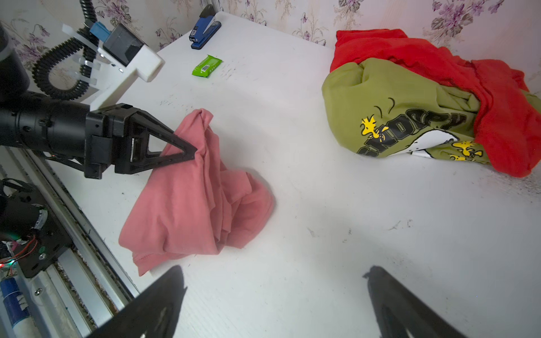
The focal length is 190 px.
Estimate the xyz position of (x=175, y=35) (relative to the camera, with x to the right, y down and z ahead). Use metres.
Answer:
(-0.371, -0.463, 0.708)

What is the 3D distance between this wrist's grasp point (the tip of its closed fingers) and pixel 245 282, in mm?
236

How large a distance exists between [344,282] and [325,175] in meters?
0.170

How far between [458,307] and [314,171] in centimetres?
27.3

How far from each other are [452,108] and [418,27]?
265 mm

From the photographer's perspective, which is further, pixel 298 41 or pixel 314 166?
pixel 298 41

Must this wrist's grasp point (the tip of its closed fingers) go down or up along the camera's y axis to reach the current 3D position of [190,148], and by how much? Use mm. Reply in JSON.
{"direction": "up", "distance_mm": 74}

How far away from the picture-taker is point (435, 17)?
430 millimetres

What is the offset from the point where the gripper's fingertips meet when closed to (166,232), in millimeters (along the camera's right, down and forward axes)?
(-136, 28, 148)

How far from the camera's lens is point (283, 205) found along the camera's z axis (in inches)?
13.70

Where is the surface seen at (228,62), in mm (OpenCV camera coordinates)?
(-139, -297, 573)

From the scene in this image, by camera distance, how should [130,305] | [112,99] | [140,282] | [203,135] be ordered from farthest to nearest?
[140,282], [203,135], [112,99], [130,305]

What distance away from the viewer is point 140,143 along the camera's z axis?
22.6 centimetres

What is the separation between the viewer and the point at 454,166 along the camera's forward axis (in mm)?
361

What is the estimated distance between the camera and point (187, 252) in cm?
25.6

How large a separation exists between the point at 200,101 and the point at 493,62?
25.81 inches

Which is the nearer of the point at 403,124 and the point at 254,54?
the point at 403,124

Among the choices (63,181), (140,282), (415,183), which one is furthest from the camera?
(63,181)

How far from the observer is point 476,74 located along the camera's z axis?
360 millimetres

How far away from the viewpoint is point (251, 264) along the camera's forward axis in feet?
1.004

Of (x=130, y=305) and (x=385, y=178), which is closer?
(x=130, y=305)

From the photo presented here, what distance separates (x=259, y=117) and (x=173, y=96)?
258 mm

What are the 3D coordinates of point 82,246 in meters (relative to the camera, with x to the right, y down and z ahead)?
(-0.342, 0.133, 0.339)

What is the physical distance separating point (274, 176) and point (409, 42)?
34.7 cm

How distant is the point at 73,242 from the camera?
0.344m

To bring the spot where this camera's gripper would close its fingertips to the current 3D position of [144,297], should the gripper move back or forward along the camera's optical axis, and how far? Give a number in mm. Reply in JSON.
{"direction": "back", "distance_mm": 24}

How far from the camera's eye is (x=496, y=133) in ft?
0.975
